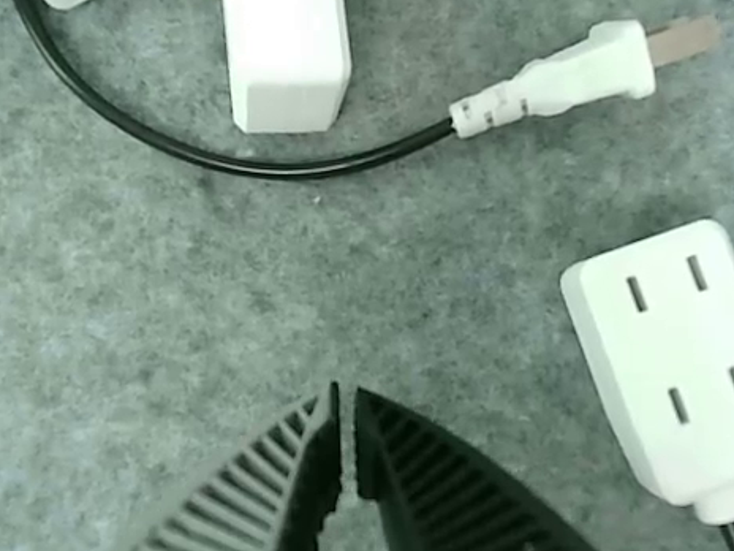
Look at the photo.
<question>Under 70 millimetres from the camera, the surface at (473,461)?</question>
<answer>no</answer>
<question>The surface at (40,374) — depth in mm? Digits only.</question>
<answer>165</answer>
<question>Checking: how far is the surface at (306,444) from my camera right now in mm? Digits only.</question>
<answer>111</answer>
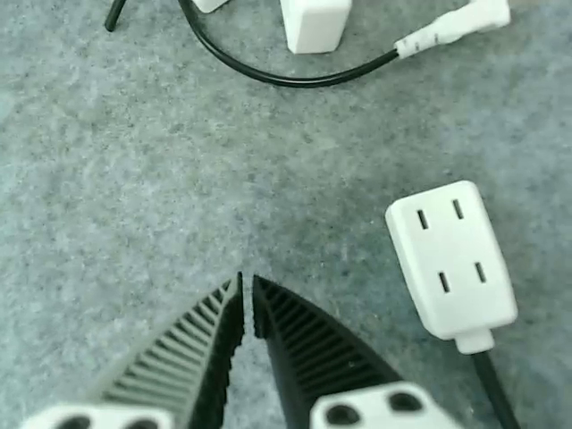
<question>Under 300 millimetres from the camera, the surface at (484,414)?</question>
<answer>yes</answer>
<question>The socket at (451,261) — depth in mm? Digits only.</question>
<answer>128</answer>
<question>Checking: how far is the surface at (109,339) from my camera right now in mm? Digits only.</question>
<answer>163</answer>
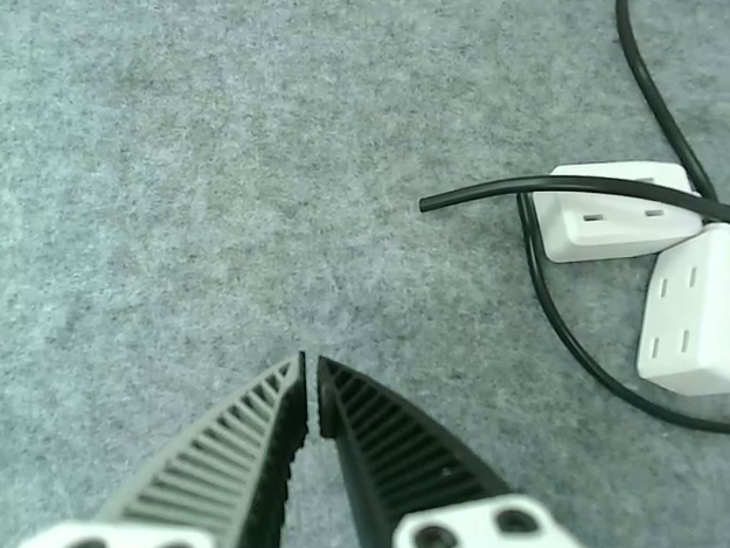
<question>Under 130 millimetres from the camera, the surface at (417,507)?</question>
<answer>yes</answer>
<question>The surface at (655,455) — depth in mm? Digits only.</question>
<answer>173</answer>
<question>Checking: how far is the surface at (74,428) from my camera right now in mm? Digits only.</question>
<answer>163</answer>
